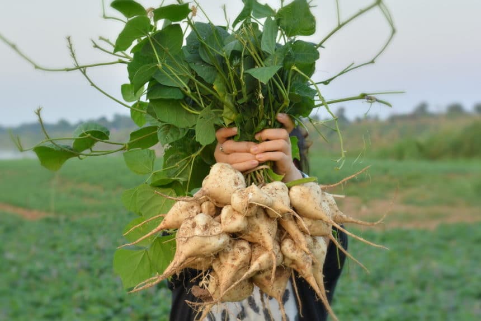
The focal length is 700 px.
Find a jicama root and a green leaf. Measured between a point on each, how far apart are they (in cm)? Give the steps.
Jicama root: at (192, 245), depth ~ 130.3 cm
Green leaf: at (169, 57), depth ~ 135.8 cm
Difference across the image ~ 35.9 cm
Depth difference = 135.8 - 130.3 = 5.5 cm
Distance = sqrt(difference across the image**2 + depth difference**2) = sqrt(35.9**2 + 5.5**2) = 36.3 cm
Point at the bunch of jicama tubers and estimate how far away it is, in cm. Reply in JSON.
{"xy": [250, 237], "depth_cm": 134.4}
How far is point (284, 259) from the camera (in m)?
1.355
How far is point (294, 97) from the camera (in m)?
1.367
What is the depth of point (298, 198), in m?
1.338
